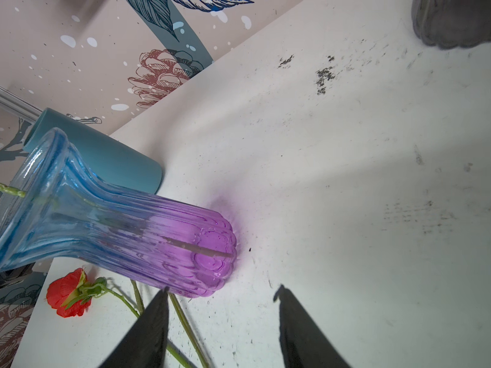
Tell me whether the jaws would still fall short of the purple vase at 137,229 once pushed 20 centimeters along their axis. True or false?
false
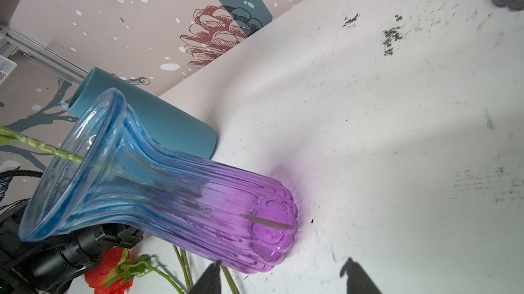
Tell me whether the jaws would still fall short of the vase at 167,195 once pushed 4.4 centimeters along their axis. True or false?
true
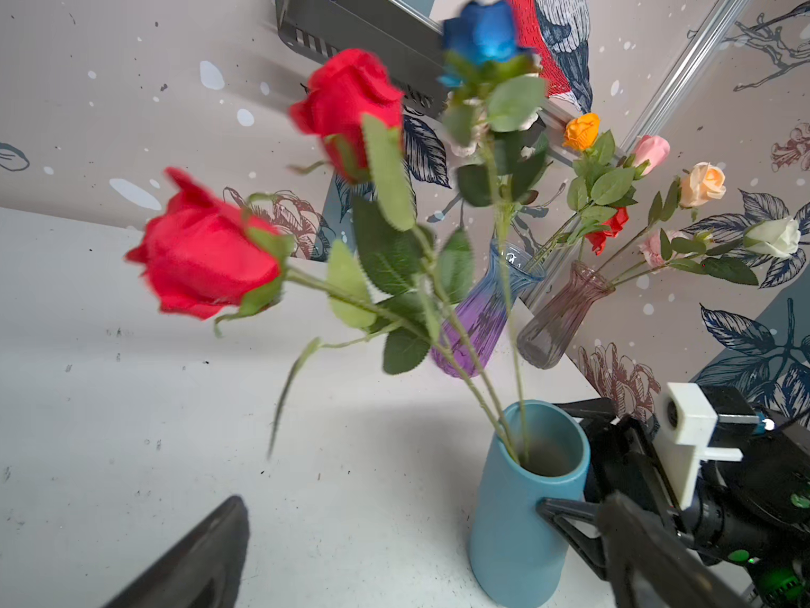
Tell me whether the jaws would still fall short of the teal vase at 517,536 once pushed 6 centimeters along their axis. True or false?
true
